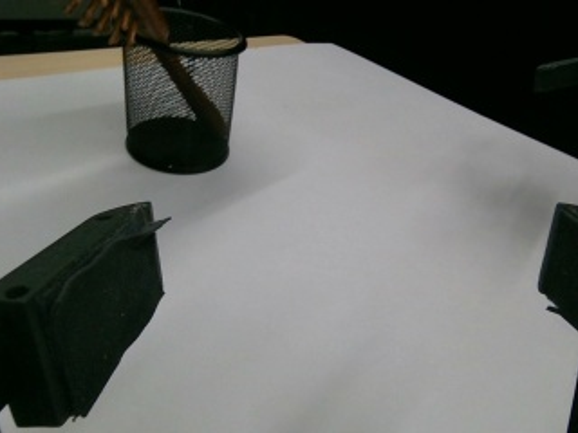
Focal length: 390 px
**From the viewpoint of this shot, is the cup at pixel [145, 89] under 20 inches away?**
yes

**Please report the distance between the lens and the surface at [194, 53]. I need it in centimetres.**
Somewhere near 25 centimetres.

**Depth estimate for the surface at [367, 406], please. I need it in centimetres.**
Roughly 20 centimetres.

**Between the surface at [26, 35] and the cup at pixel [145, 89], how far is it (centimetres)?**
211 centimetres or so.

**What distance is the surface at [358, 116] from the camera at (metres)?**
Roughly 0.48 metres.

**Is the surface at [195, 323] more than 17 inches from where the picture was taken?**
no

